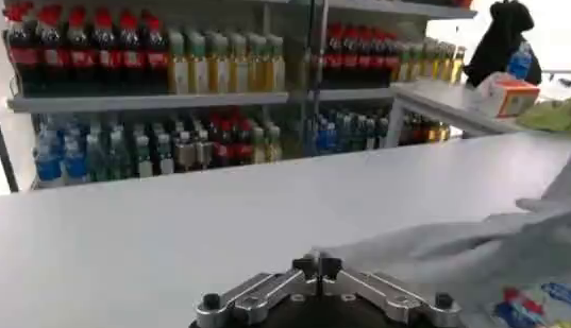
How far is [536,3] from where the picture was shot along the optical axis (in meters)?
2.539

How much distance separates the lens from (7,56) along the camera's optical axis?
1.072 metres

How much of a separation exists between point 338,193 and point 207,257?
0.228 meters

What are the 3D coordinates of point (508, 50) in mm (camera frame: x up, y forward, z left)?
(464, 1415, -913)

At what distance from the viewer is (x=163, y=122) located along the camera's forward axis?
1408 mm

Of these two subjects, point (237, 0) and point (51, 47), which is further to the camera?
point (237, 0)

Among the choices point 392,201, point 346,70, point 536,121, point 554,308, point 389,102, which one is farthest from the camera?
point 389,102

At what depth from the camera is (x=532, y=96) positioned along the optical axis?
1.052 meters

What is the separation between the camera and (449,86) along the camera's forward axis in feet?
4.625

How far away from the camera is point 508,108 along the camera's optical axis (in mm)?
1045

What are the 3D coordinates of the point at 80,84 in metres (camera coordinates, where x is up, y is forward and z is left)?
(0.252, 1.134, 0.649)

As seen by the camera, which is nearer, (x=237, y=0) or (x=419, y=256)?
(x=419, y=256)

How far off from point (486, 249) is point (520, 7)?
4.949ft

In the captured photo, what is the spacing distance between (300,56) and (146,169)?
68.9 centimetres

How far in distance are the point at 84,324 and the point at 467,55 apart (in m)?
1.924

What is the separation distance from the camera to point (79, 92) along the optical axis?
1111mm

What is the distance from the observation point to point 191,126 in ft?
4.530

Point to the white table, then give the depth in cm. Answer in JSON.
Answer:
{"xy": [115, 243], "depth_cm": 38.7}

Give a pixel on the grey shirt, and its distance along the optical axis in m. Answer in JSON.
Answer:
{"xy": [486, 265], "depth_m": 0.373}
